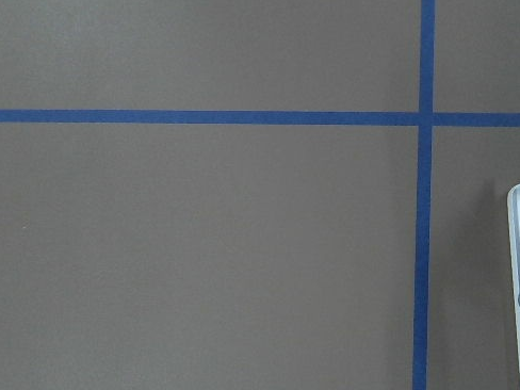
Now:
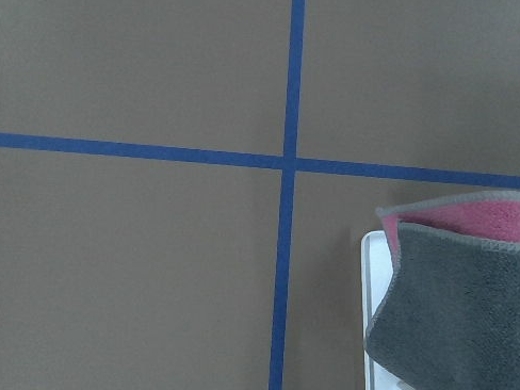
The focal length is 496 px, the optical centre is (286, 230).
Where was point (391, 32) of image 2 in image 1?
out of view
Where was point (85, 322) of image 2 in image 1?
[233, 283]
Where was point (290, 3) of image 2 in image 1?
out of view
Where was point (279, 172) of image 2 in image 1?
[416, 128]
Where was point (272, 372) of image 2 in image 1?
[416, 333]
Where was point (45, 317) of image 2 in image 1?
[197, 278]
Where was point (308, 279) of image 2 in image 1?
[450, 237]
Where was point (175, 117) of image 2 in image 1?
[308, 82]
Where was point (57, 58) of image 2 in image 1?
[197, 36]
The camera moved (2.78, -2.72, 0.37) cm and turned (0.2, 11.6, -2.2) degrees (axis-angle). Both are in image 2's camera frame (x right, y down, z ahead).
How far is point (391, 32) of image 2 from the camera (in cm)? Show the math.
Same point in image 1: out of view, so can't triangulate
Estimated depth ≈ 38.8 cm
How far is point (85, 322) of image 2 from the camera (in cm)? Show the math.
Same point in image 1: (233, 283)
Lens distortion: small
Without the rotation = (233, 283) rotated by (-0.2, -11.6, 2.2) degrees = (126, 283)
Disparity in x = 126 - 85 = 41 px
Pixels from centre = 126 - 286 = -160 px
Depth = (focal length × move right - pixels from centre × move ahead) / disparity = (496 × 2.78 - (-160) × 0.37) / 41 = (1378.88 - (-59.2)) / 41 = 1438.08 / 41 = 35.1 cm
